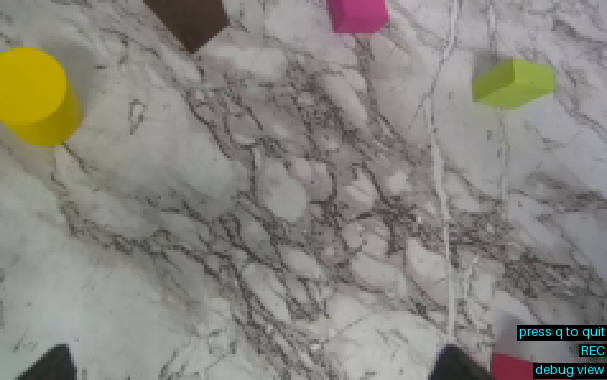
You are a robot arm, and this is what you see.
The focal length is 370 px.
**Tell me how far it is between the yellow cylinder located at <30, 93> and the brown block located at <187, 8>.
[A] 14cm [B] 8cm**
[B] 8cm

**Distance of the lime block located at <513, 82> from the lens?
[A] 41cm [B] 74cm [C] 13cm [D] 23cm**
[D] 23cm

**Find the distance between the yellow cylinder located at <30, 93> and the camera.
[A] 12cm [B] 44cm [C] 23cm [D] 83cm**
[A] 12cm

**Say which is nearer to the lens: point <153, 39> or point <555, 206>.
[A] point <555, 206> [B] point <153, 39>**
[B] point <153, 39>

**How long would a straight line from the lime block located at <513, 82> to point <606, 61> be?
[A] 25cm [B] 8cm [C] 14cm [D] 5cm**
[C] 14cm

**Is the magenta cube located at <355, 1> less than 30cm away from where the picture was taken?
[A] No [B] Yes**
[B] Yes

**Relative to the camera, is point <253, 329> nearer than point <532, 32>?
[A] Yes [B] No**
[A] Yes

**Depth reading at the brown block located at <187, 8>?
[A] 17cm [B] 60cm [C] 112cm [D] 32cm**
[A] 17cm

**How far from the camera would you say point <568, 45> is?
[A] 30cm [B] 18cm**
[A] 30cm

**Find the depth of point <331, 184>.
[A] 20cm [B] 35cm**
[A] 20cm

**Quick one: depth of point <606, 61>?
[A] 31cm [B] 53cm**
[A] 31cm

